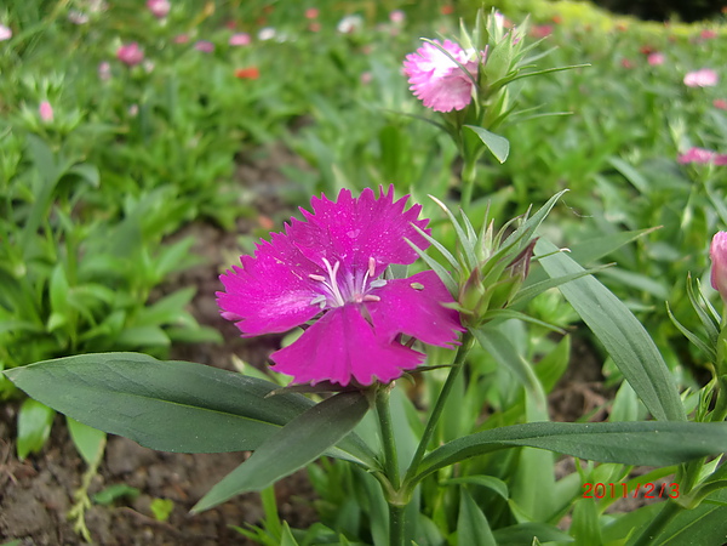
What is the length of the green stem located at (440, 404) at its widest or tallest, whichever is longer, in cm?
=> 2.4 cm.
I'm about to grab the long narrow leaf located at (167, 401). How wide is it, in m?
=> 0.013 m.
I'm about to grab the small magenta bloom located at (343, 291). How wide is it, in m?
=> 0.033 m.
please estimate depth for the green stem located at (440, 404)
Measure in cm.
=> 11.8 cm.
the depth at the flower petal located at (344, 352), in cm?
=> 10.2 cm.
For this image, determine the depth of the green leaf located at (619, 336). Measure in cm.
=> 12.3 cm.
